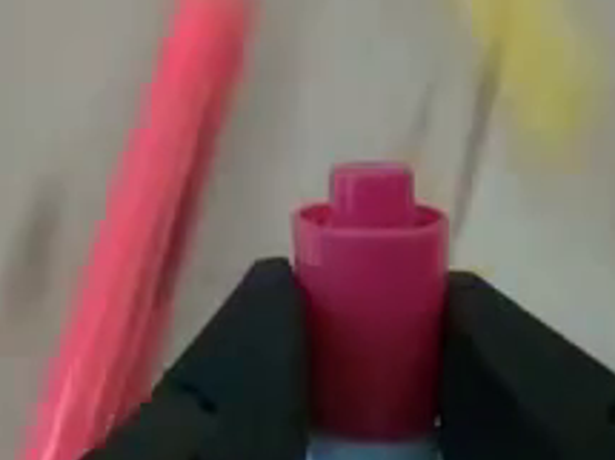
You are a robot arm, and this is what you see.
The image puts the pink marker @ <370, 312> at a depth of 4 inches.
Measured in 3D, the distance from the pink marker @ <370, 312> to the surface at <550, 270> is 5 inches.
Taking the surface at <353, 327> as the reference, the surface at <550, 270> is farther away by 4 inches.
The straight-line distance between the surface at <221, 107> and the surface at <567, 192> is 3 inches.
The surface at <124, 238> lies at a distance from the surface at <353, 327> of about 4 inches.
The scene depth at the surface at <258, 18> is 8 inches.
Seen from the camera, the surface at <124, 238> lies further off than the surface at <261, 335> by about 4 inches.
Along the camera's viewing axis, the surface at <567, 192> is 8 inches out.
